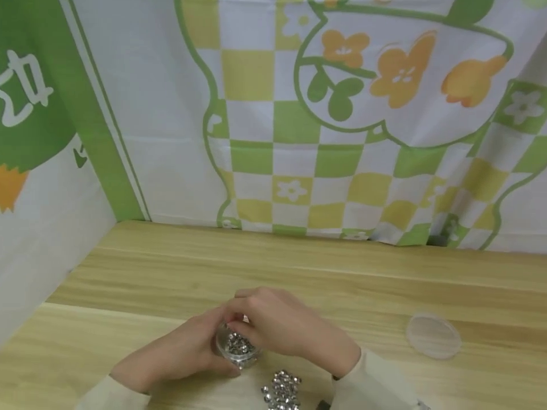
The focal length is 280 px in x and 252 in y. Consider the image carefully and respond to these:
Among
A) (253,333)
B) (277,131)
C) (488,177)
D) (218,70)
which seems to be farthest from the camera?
(488,177)

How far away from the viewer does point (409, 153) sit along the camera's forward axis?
0.460 meters

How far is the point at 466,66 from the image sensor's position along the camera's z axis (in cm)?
37.3

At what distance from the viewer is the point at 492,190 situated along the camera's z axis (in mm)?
503

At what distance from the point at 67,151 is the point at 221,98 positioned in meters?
0.301

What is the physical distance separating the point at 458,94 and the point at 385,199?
210 mm

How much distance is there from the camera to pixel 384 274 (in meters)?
0.540

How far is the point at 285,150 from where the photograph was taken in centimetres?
45.9

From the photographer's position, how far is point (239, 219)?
1.986 feet

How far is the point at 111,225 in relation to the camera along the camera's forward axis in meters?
0.638

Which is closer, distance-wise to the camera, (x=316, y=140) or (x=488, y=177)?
(x=316, y=140)

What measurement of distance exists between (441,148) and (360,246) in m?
0.267

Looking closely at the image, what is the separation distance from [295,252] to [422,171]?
0.951 ft

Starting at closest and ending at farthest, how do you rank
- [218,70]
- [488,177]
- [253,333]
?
[253,333]
[218,70]
[488,177]

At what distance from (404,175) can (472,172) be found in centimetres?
15.4

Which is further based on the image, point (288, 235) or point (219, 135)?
point (288, 235)

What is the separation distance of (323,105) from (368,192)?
0.671 ft

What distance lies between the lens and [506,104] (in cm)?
45.2

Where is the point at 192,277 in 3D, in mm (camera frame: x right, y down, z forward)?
(-152, 151, 523)

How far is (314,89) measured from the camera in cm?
40.1

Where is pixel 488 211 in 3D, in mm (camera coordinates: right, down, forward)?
(395, 14, 525)

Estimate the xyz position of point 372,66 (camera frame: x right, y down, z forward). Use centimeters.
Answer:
(13.2, -20.4, 37.4)
